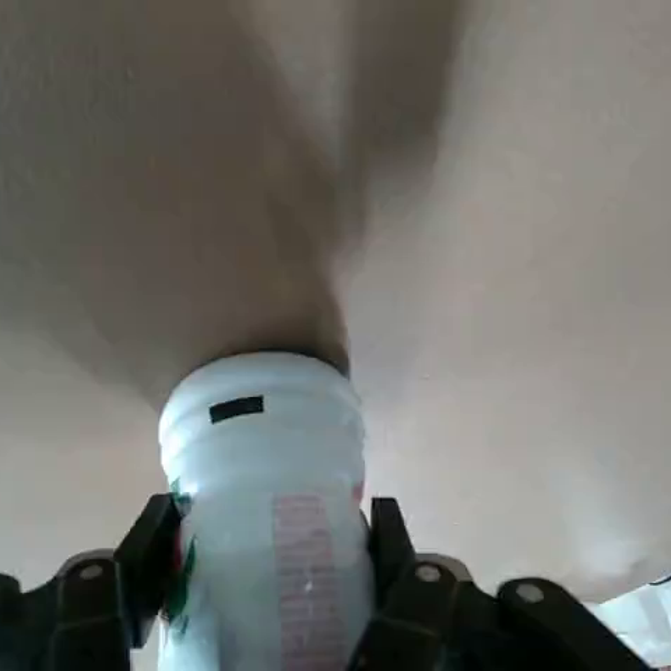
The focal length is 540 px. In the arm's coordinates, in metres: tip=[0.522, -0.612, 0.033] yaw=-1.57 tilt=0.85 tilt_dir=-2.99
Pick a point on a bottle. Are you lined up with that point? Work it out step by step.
Bottle: at (269, 488)
Spot straight below the gripper: (263, 406)
Offset right in the picture ≈ 0.000 m
Offset up in the picture ≈ 0.030 m (measured parallel to the ground, though from here the point appears below the landing spot)
Picture right, in the arm's axes = (cos(yaw), sin(yaw)) = (cos(-1.57), sin(-1.57)) = (0.001, -1.000)
Picture up, in the arm's axes = (-sin(yaw), cos(yaw)) = (1.000, 0.001)
Move = offset right × picture right + offset up × picture up = 0.000 × (0.001, -1.000) + 0.030 × (1.000, 0.001) = (0.030, 0.000) m
New position = tip + move = (0.522, -0.612) + (0.030, 0.000) = (0.552, -0.612) m
Distance to move = √(0.030² + 0.000²) = 0.030 m
Lined up (within 0.02 m)? 0.030 ≥ 0.02, so no
